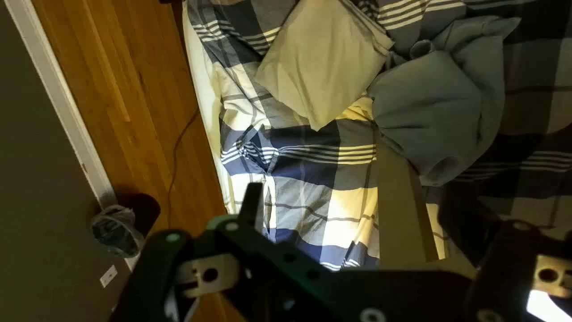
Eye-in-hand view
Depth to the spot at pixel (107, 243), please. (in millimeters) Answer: Looking through the camera, the spot at pixel (107, 243) is about 1901 mm away.
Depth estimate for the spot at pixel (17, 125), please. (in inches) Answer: The depth of the spot at pixel (17, 125) is 60.9 in.
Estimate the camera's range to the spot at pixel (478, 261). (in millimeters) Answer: The camera sees the spot at pixel (478, 261) at a depth of 131 mm.
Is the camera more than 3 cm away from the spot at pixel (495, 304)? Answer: Yes.
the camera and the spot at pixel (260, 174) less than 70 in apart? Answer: Yes.
